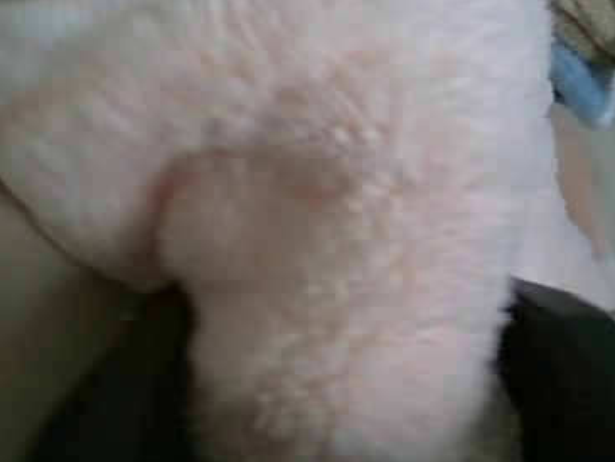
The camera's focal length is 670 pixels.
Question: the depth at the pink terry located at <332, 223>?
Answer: about 6.9 cm

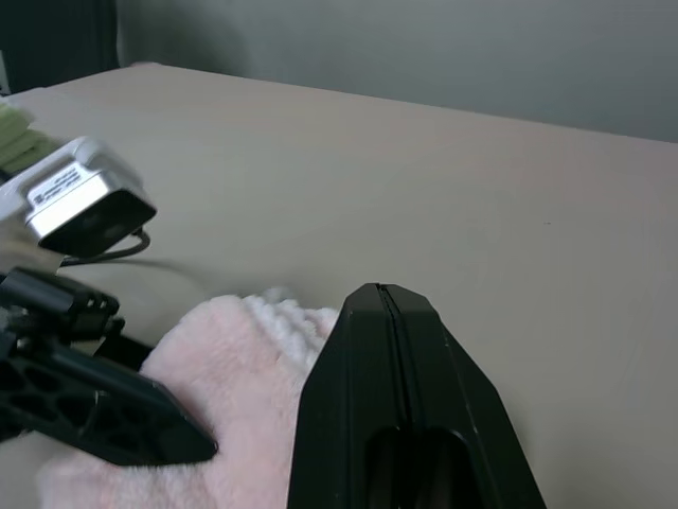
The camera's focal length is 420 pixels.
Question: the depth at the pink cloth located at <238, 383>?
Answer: about 15.0 cm

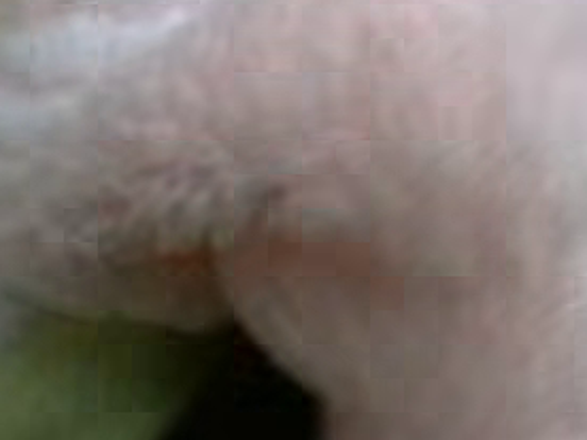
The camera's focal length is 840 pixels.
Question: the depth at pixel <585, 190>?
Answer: about 5.7 cm

